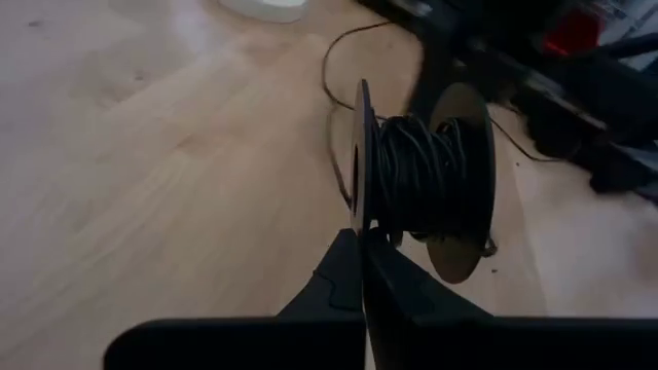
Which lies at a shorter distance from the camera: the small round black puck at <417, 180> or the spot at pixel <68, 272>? the small round black puck at <417, 180>
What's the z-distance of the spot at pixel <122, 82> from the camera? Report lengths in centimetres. 20.6 centimetres
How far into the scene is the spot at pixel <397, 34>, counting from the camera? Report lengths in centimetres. 49.0 centimetres
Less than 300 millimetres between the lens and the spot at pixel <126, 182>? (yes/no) yes
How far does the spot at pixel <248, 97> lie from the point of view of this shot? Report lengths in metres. 0.249 metres
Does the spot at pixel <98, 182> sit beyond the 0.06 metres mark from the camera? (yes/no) yes
